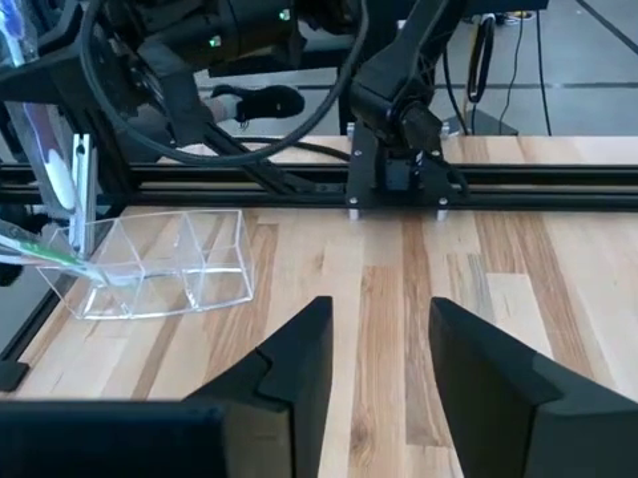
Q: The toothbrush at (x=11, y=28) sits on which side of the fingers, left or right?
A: left
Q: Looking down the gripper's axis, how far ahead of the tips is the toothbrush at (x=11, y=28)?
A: about 0.213 m
